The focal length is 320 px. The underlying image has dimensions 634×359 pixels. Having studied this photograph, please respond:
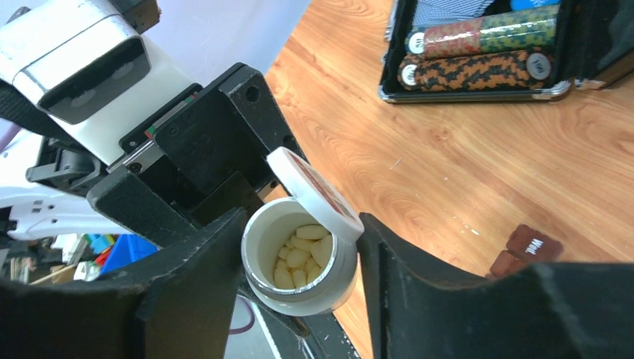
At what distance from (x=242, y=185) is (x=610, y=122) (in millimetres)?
338

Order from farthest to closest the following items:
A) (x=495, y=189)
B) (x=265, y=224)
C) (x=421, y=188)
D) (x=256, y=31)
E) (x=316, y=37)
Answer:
1. (x=256, y=31)
2. (x=316, y=37)
3. (x=421, y=188)
4. (x=495, y=189)
5. (x=265, y=224)

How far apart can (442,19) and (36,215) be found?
1.820ft

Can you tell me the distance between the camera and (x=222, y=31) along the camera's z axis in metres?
0.645

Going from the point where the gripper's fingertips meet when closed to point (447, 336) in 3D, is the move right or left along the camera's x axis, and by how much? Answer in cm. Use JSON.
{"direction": "right", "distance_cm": 2.8}

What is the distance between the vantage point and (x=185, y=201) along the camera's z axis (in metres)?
0.181

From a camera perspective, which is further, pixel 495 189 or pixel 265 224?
pixel 495 189

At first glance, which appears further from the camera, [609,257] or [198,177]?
[609,257]

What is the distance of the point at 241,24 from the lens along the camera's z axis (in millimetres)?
653

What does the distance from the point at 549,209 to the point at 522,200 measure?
0.024m

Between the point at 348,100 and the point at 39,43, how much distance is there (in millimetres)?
445

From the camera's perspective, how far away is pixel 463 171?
0.373 m

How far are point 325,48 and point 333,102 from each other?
117 millimetres

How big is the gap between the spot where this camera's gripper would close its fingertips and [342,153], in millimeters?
358

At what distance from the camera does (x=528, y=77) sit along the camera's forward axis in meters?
0.315

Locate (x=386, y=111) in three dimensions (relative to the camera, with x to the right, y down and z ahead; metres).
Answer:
(0.104, -0.096, 0.463)

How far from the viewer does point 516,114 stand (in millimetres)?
348

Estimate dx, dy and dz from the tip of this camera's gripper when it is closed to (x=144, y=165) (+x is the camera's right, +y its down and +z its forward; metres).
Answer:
(-0.077, -0.024, 0.007)

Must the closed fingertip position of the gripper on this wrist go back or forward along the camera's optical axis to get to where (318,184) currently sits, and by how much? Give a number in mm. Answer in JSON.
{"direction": "back", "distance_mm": 30}

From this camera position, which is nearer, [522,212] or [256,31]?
[522,212]

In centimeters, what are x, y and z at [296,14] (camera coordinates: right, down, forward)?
(-3.8, -35.3, 69.1)

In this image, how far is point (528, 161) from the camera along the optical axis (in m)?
0.331

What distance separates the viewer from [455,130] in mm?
389

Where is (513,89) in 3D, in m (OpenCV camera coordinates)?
(0.207, -0.092, 0.330)

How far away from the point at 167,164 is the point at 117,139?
0.026 meters

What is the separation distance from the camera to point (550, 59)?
1.012 ft

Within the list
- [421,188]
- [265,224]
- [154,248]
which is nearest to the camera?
[265,224]
